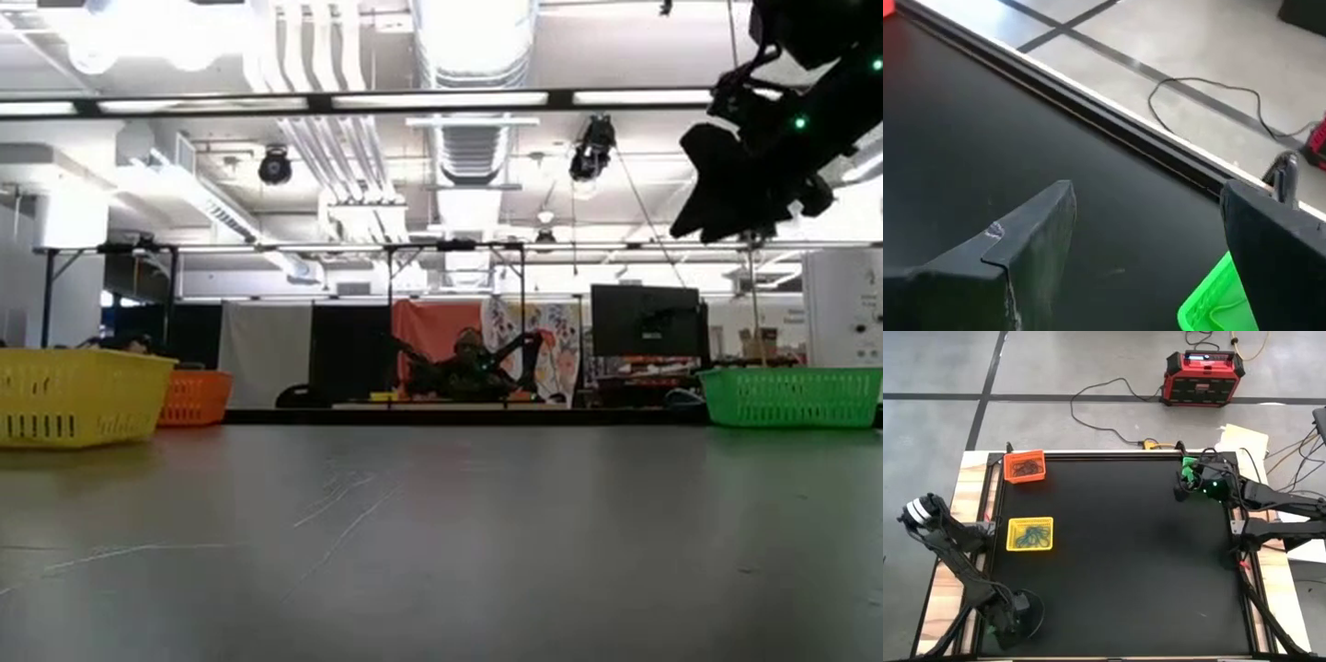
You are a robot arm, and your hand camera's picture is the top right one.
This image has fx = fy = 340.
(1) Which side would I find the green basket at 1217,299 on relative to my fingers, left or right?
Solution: right
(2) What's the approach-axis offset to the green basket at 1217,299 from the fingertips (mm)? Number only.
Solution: 106
